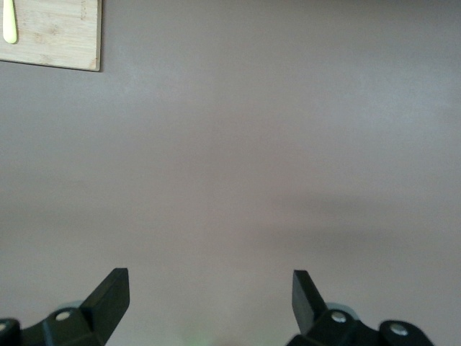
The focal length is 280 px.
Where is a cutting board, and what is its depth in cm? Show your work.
Position in the image: (58, 30)
Edges: (17, 32), (100, 35)
Size in pixels = sqrt((100 - 17)^2 + (35 - 32)^2) = 83 px
Physical size: about 16.0 cm
Distance = focal length * physical size / size in pixels = 280 * 16.0 / 83 = 54.0 cm
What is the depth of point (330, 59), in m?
0.556
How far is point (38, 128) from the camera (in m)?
0.577
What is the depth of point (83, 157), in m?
0.589
